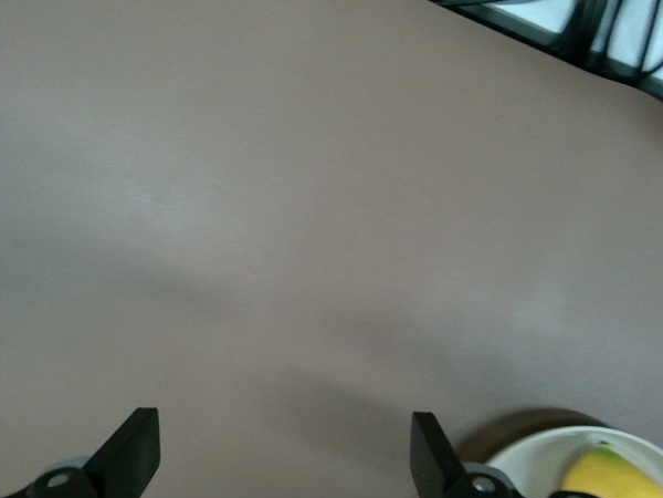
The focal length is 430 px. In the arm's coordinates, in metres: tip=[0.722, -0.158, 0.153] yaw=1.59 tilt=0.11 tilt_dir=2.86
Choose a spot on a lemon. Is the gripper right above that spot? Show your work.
Lemon: at (602, 475)
Spot straight below the gripper: (292, 358)
Gap right in the picture ≈ 0.223 m
Gap up in the picture ≈ -0.085 m
Picture right, in the arm's axes = (cos(yaw), sin(yaw)) = (cos(1.59), sin(1.59)) = (-0.019, 1.000)
Picture up, in the arm's axes = (-sin(yaw), cos(yaw)) = (-1.000, -0.019)
Move = gap right × picture right + gap up × picture up = 0.223 × (-0.019, 1.000) + (-0.085) × (-1.000, -0.019) = (0.081, 0.225) m
New position = tip + move = (0.722, -0.158) + (0.081, 0.225) = (0.803, 0.067) m
Length of the move = √(0.081² + 0.225²) = 0.239 m
Lined up (within 0.02 m)? 0.239 ≥ 0.02, so no
